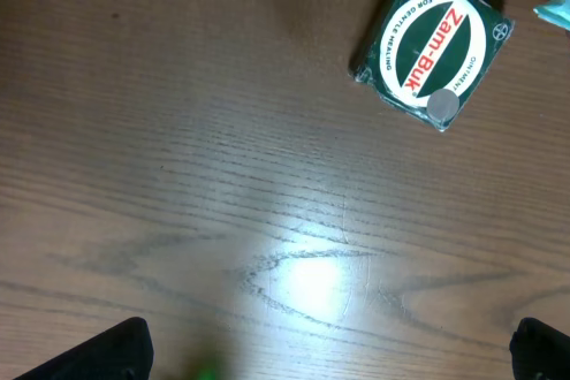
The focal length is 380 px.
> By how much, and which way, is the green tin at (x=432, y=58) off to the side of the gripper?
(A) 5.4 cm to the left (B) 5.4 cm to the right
B
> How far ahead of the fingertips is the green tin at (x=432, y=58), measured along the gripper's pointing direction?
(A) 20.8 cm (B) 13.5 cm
B
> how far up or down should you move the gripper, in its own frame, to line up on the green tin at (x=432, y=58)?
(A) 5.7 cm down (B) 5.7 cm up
B
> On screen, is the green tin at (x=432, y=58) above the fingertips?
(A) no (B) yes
B
